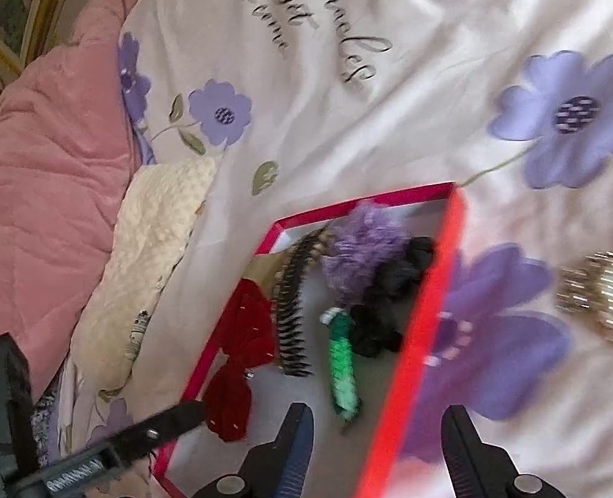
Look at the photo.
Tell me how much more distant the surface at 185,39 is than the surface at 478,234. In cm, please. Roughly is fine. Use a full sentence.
The camera's distance to the surface at 185,39 is greater than its distance to the surface at 478,234 by 28 centimeters.
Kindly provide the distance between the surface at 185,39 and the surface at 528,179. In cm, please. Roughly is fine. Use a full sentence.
The vector from the surface at 185,39 to the surface at 528,179 has a length of 56 centimeters.
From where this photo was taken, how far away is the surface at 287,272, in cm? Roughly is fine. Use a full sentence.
In this image, the depth of the surface at 287,272 is roughly 30 centimeters.
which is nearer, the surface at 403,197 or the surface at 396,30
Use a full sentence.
In the depth comparison of the surface at 403,197 and the surface at 396,30, the closer one is the surface at 403,197.
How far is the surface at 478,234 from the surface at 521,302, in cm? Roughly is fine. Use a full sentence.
The distance from the surface at 478,234 to the surface at 521,302 is 8 centimeters.
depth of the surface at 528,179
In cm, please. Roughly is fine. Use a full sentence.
As far as I can tell, the surface at 528,179 is 26 centimeters from the camera.
